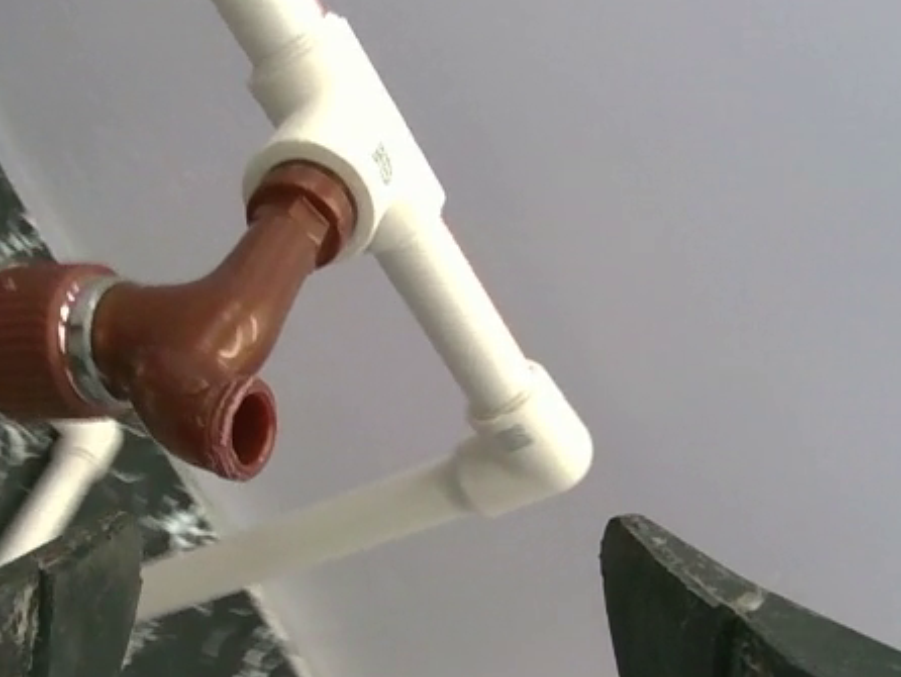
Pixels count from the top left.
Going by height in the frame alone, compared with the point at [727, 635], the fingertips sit higher.
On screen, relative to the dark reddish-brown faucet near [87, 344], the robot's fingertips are lower.
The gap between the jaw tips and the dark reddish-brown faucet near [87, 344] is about 0.083 meters.
